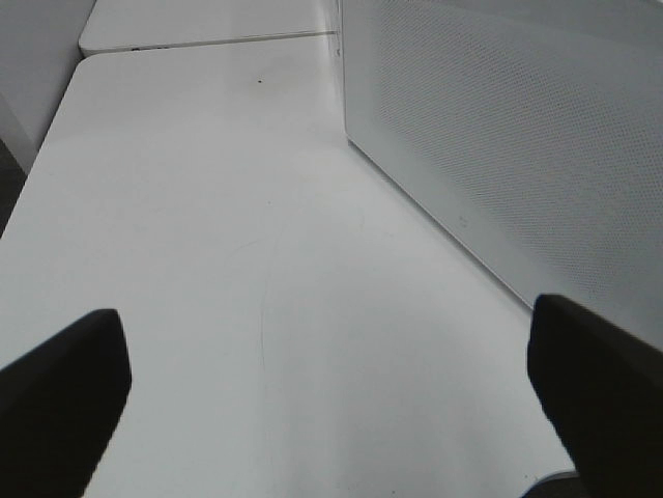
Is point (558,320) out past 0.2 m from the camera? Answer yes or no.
No
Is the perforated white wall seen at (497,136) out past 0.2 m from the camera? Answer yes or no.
Yes
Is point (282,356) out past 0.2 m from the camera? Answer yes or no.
Yes
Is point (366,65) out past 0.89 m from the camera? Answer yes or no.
No
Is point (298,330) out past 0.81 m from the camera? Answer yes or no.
No
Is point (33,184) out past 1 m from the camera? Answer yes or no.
No
